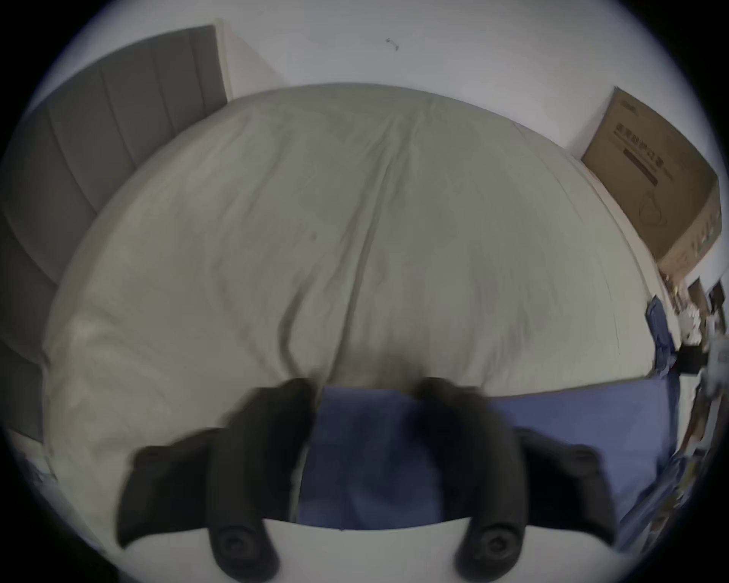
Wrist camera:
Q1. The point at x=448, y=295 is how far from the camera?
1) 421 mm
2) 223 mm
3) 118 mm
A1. 3

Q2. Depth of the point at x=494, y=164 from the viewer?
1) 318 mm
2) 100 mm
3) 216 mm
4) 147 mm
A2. 3

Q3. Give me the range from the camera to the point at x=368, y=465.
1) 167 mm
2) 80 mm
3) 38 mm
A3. 2

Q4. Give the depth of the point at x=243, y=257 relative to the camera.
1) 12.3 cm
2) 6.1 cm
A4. 1

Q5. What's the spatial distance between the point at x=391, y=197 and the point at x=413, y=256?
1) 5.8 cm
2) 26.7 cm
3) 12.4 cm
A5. 1

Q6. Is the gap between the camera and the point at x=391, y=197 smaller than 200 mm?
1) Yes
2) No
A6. 1

